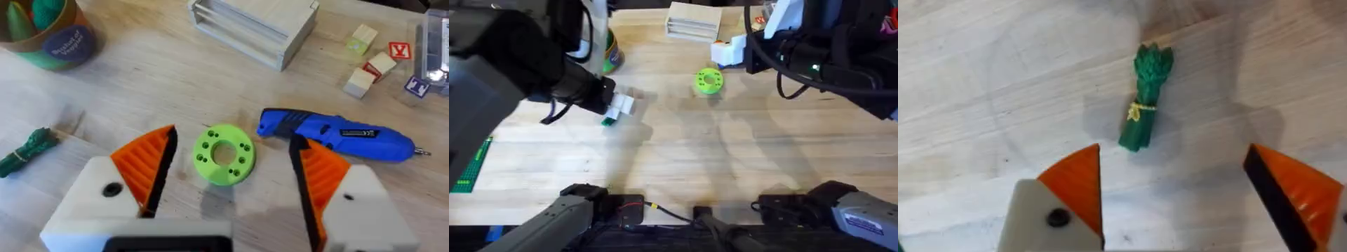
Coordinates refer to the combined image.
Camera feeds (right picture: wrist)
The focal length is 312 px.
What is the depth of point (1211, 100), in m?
0.297
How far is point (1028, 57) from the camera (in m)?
0.314
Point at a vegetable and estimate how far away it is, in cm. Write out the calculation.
Location: (1145, 97)
Opposite edges: (1127, 149), (1158, 45)
Size in pixels = √((1158 - 1127)² + (149 - 45)²) = 109 px
Physical size ≈ 9.8 cm
Depth = focal length · physical size / size in pixels = 312 · 9.8 / 109 = 28.1 cm
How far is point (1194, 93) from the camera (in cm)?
29.7
